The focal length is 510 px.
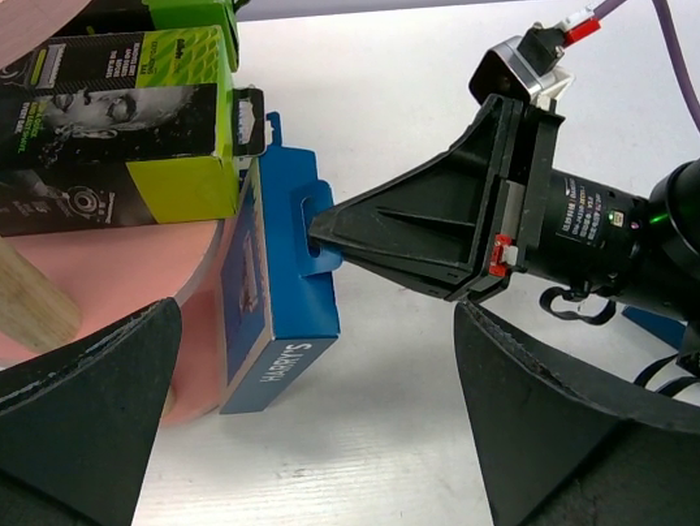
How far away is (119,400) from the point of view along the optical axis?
10.6 centimetres

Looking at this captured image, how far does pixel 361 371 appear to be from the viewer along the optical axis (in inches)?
17.44

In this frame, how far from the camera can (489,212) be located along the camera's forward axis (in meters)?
0.241

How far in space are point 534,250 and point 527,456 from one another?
5.88 inches

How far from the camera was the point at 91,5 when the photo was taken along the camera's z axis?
291mm

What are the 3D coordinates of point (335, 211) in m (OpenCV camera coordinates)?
(-0.007, -0.025, 0.249)

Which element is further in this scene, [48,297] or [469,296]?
[469,296]

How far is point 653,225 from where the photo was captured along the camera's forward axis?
0.244m

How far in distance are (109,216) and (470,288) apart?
19.0 centimetres

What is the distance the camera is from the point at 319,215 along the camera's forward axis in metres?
0.249

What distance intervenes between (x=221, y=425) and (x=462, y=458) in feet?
0.642

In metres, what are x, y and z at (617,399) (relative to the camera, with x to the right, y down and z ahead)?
(0.041, 0.021, 0.080)

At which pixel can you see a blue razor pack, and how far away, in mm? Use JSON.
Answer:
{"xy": [290, 311], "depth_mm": 237}

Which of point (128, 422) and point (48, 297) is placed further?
point (48, 297)

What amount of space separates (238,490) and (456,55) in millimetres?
545

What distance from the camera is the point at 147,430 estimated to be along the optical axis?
0.123m

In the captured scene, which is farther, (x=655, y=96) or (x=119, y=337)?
(x=655, y=96)

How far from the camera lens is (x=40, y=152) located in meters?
0.236
